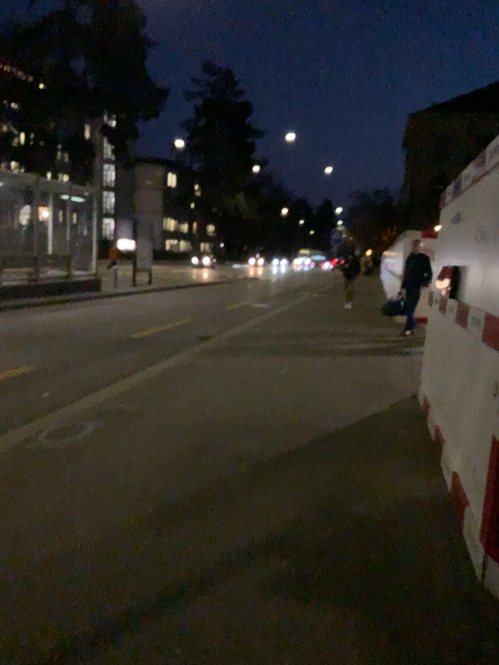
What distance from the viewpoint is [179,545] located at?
2.61 metres

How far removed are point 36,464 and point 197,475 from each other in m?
1.02

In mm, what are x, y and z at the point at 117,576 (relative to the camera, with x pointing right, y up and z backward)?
(-548, -1048, -2328)

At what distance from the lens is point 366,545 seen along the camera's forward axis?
271cm

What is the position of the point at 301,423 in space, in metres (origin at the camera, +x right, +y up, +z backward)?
(0.44, -0.82, -4.66)

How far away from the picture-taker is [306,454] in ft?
12.8

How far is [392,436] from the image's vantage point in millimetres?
4430

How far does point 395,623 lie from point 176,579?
2.91ft

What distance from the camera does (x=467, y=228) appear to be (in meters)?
3.93

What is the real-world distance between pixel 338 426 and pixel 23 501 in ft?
8.33

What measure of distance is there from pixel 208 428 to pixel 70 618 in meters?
2.38

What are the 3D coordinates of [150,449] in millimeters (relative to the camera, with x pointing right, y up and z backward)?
(-677, -861, -3873)

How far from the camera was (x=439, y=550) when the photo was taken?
2.71m

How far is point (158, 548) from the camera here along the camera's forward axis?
8.46ft

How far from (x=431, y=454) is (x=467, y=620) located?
1.95 metres

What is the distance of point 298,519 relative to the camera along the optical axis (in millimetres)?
2939

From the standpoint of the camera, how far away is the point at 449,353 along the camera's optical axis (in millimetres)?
3896

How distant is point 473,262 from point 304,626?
267 centimetres
